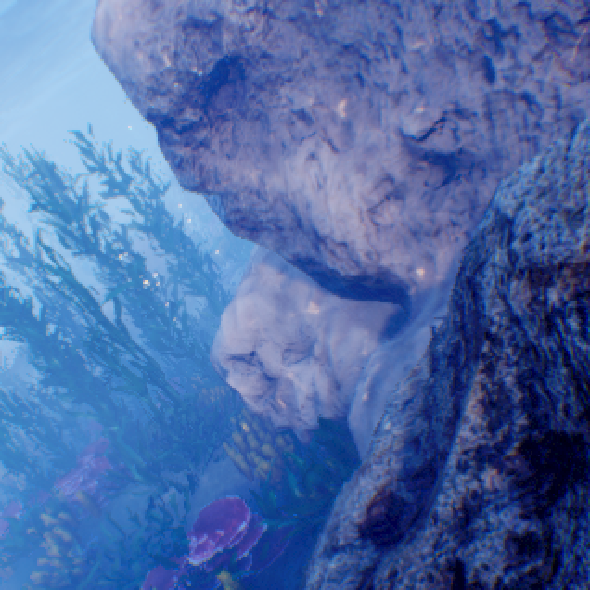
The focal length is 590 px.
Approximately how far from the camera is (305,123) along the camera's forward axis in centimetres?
755

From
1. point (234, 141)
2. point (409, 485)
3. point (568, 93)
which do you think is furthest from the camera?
point (234, 141)

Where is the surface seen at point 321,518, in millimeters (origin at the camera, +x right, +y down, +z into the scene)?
(312, 2832, 7305)

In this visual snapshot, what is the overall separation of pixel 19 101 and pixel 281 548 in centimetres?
5002

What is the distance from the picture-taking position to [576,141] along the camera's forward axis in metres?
3.29

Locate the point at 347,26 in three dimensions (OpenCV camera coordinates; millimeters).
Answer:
(515, -2864, 6906)

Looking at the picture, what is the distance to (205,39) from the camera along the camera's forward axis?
726 cm

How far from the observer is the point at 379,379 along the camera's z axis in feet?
21.9

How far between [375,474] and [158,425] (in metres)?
7.69

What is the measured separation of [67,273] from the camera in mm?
9777

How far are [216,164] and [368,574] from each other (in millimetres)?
5641

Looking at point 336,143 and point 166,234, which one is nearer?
point 336,143

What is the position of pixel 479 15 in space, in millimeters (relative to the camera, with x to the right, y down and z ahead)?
(1637, -2517, 6008)

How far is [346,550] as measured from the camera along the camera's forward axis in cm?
417

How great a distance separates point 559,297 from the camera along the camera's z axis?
8.71 feet

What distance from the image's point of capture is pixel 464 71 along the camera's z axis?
634cm

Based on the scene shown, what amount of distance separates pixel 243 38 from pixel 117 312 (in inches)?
204

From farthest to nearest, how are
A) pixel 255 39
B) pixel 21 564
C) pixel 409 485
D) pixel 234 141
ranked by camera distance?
pixel 21 564, pixel 234 141, pixel 255 39, pixel 409 485

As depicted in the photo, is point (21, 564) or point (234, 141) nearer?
point (234, 141)

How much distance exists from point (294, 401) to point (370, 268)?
8.33ft

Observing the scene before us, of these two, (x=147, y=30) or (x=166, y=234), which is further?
(x=166, y=234)

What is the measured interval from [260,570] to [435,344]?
464 centimetres

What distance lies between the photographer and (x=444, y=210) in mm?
6790
